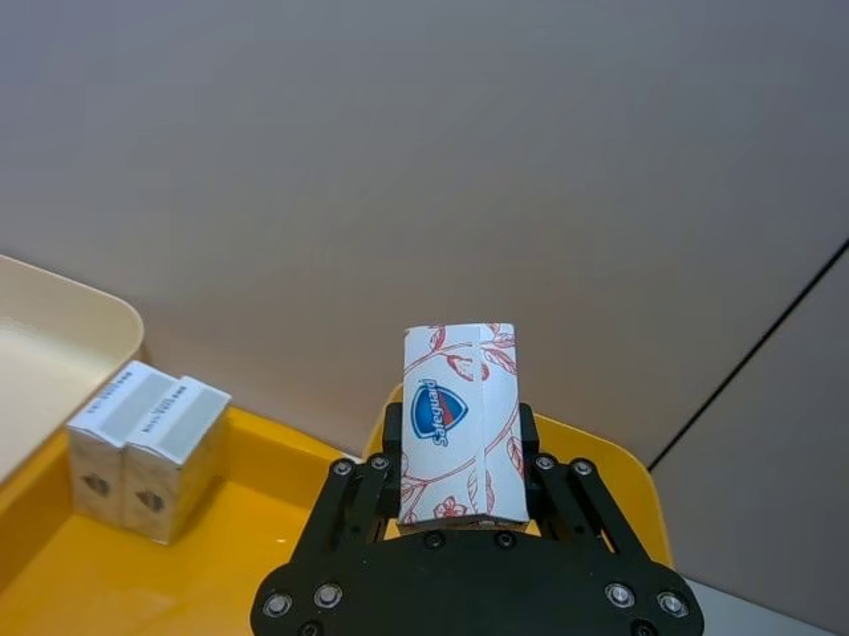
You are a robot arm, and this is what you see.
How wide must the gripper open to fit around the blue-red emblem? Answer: Approximately 0.014 m
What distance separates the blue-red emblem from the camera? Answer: Approximately 0.150 m
